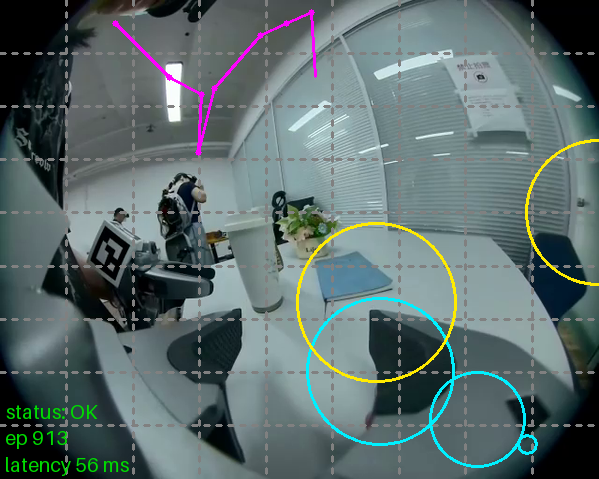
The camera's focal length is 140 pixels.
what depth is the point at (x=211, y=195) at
305.5 cm.
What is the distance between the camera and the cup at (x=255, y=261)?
23.5 cm.
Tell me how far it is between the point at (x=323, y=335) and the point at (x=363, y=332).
6.2 cm.
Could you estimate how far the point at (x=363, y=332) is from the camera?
18.5 cm.
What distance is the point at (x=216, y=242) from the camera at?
179.3 cm.
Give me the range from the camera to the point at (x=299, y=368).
14.7 cm.
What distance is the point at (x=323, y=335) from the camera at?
19.5 cm.
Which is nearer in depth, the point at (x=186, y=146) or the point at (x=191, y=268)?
The point at (x=191, y=268).
